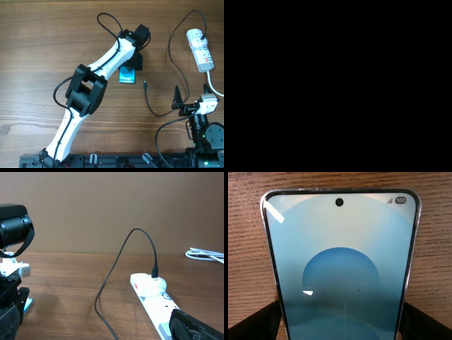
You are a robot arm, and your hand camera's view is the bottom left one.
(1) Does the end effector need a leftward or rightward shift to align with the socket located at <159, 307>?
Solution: Right
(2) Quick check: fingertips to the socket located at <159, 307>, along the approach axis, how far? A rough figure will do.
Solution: Approximately 19 cm
